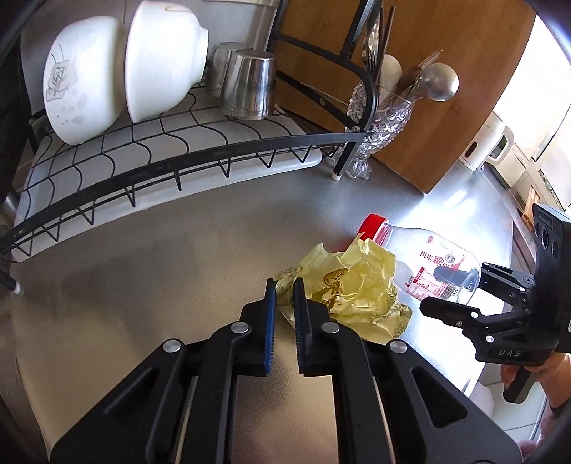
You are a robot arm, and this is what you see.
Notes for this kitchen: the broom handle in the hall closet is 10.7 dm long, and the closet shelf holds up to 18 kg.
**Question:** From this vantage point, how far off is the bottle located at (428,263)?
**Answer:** 15.4 centimeters

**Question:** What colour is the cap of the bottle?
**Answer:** Red

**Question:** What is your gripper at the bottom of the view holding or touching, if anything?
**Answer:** It is holding a crumpled, shiny gold wrapper.

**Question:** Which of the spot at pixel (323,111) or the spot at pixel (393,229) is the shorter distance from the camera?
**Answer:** The spot at pixel (393,229)

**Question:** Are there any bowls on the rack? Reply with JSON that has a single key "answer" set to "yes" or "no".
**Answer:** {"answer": "yes"}

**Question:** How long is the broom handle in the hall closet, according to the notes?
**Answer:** 10.7 dm

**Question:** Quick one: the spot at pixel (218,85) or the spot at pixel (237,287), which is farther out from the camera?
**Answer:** The spot at pixel (218,85)

